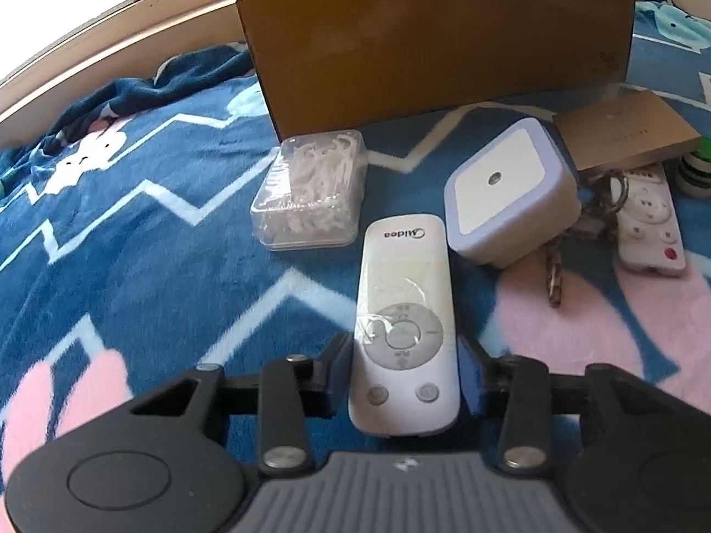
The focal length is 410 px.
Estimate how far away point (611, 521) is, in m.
0.042
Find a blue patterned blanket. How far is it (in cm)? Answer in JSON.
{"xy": [122, 268], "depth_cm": 23.8}
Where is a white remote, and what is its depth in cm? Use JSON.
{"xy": [403, 379], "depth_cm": 13.5}
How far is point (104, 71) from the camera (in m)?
0.483
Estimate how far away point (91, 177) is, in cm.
36.2
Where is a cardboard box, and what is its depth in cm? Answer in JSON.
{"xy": [400, 28], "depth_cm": 27.1}
